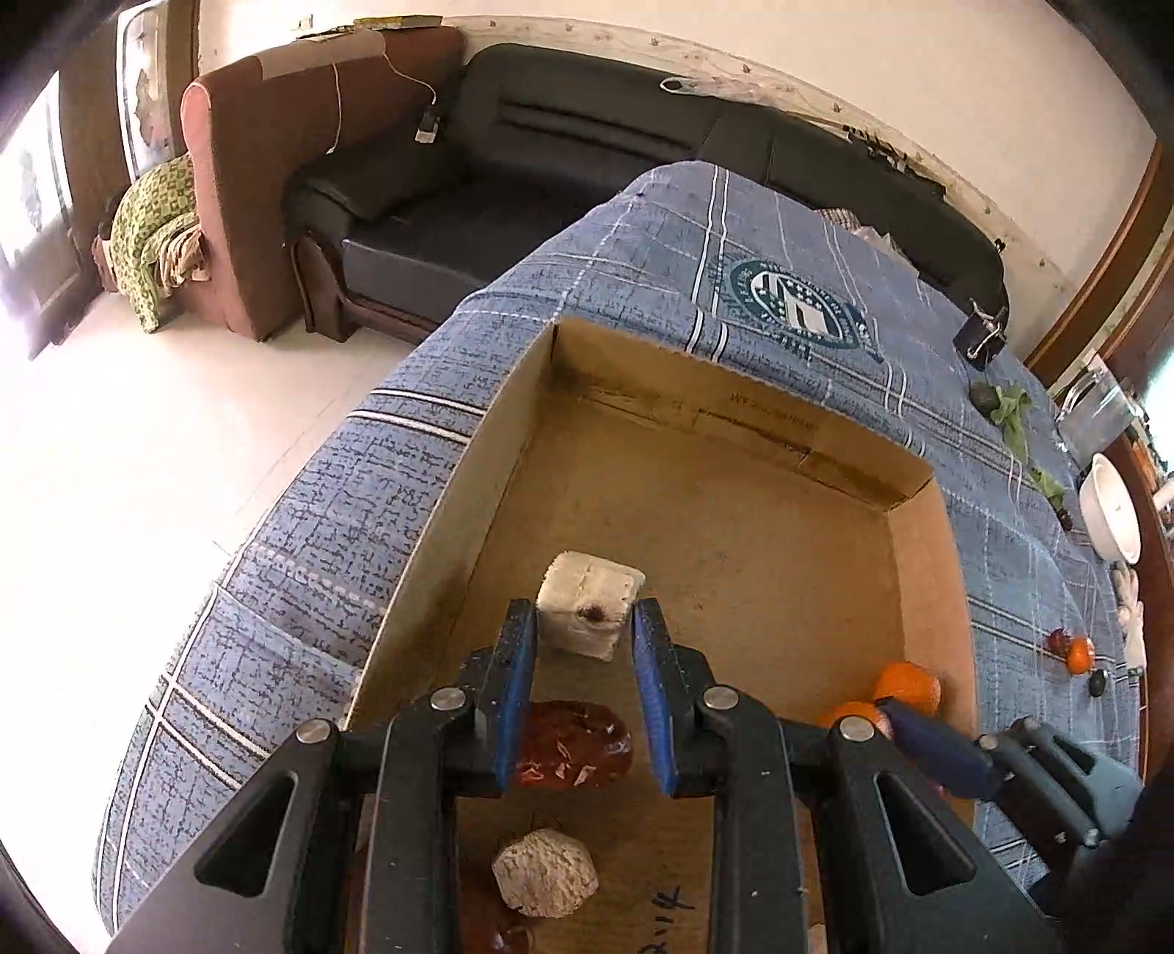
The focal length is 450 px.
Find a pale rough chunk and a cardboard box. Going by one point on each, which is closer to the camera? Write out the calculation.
Pale rough chunk: at (585, 601), depth ≈ 11.3 cm
Cardboard box: at (792, 544), depth ≈ 17.5 cm
Comparison: 11.3 < 17.5
Answer: pale rough chunk
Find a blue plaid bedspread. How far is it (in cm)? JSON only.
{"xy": [698, 260], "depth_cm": 29.5}
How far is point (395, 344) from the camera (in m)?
1.191
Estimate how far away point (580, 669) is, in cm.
13.1
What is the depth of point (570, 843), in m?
0.091
